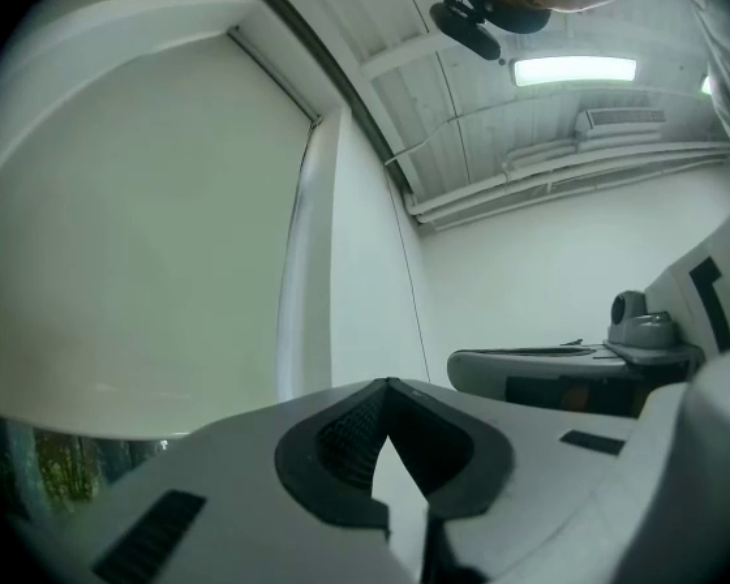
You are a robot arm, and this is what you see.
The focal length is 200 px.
Q1. how far away is the spot at 217,224 from the camera in this shot
A1. 16.6 inches

Q2. Which one is closer to the lens, the spot at 361,288 or the spot at 325,376, in this image?
A2. The spot at 325,376

Q3. Find out if the spot at 536,210 is farther than 40 inches from the camera
Write 1 for yes and 0 for no.
A3. 1

Q4. How far does the camera sit from the spot at 558,339?
A4. 45.6 inches

Q5. what's the real distance the spot at 445,425 to the spot at 558,339
A5. 75.5 inches

Q6. Camera distance of the spot at 445,425?
A6. 2.5 inches

Q7. Range to the spot at 395,368?
A7. 26.3 inches

Q8. Distance of the spot at 395,368 relative to the spot at 217,224?
A8. 27.3 inches

